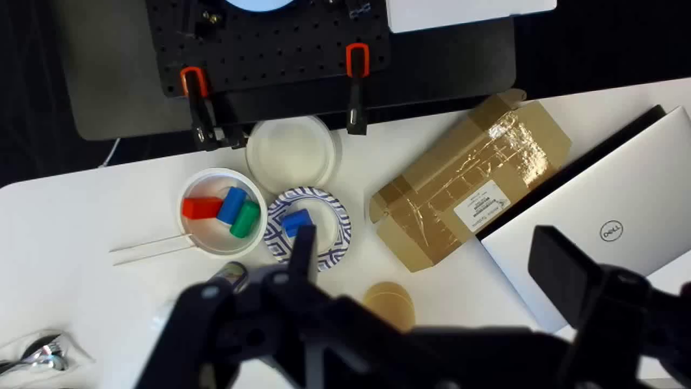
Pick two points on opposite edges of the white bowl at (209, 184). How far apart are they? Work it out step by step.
Physical span ~ 15.6 cm
Edge pixels: (183, 189), (262, 236)
Span in pixels = sqrt((262 - 183)**2 + (236 - 189)**2) = 92 px
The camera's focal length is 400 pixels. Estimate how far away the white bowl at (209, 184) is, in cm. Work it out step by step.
Depth = focal length * physical span / span in pixels = 400 * 15.6 / 92 = 67.8 cm
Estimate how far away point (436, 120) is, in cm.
66.2
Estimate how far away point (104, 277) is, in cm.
75.9
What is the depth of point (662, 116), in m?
0.620
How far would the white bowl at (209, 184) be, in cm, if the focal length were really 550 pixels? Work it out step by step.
Depth = focal length * physical span / span in pixels = 550 * 15.6 / 92 = 93.3 cm
